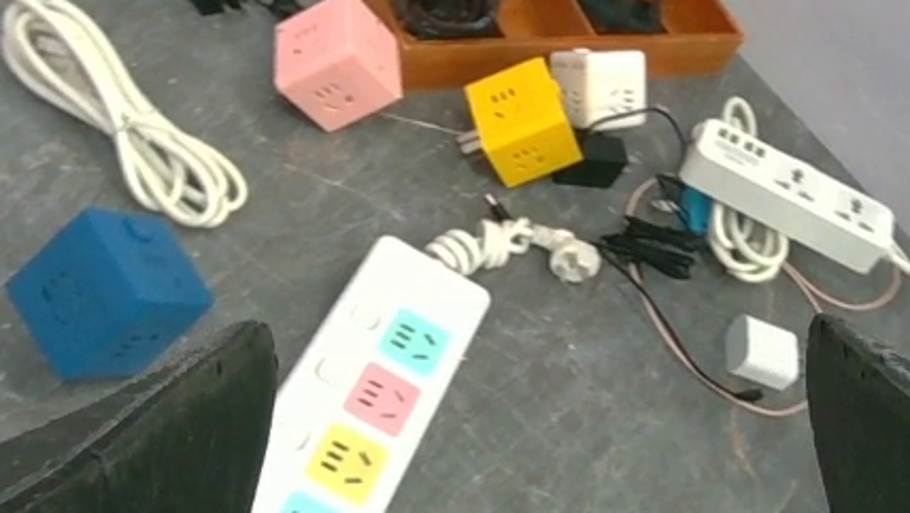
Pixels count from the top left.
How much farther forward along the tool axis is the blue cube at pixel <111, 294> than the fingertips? The blue cube at pixel <111, 294>: 16.4 cm.
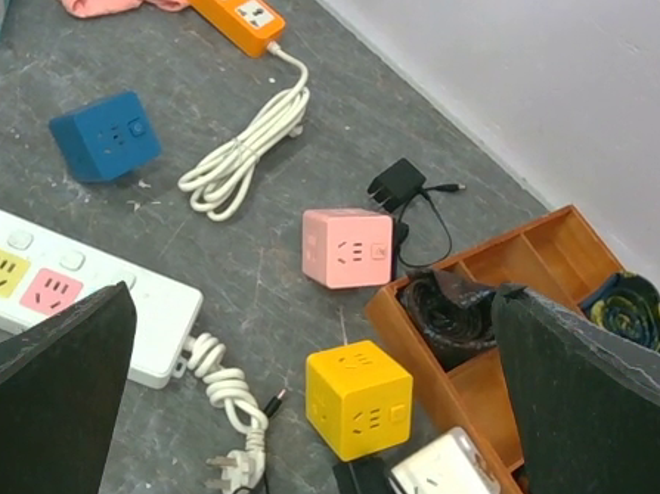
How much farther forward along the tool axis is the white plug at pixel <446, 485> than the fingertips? The white plug at pixel <446, 485>: 5.8 cm.
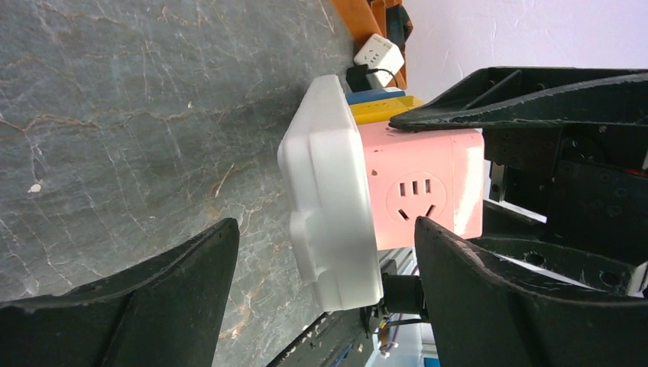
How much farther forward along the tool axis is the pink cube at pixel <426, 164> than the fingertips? The pink cube at pixel <426, 164>: 2.8 cm.
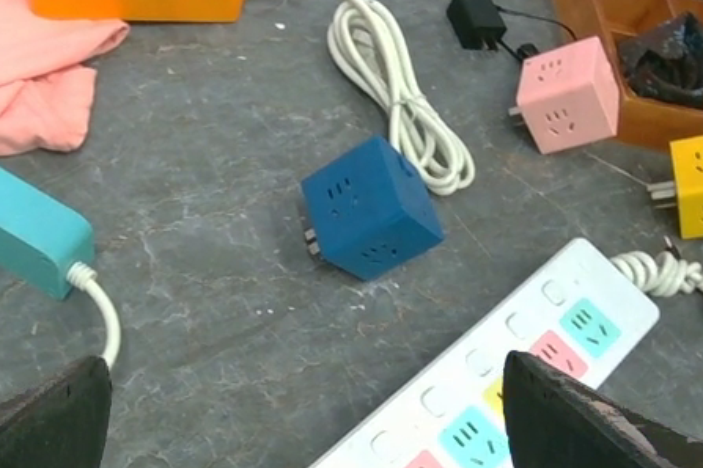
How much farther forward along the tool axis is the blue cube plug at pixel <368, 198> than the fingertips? The blue cube plug at pixel <368, 198>: 21.1 cm.
